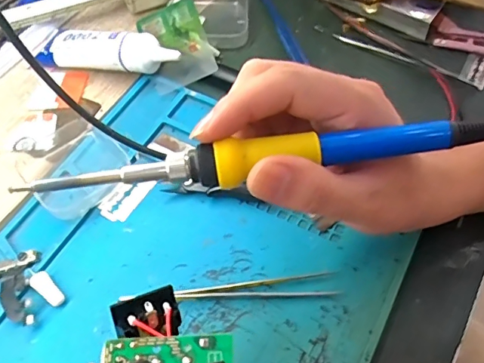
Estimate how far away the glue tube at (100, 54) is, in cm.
36.8
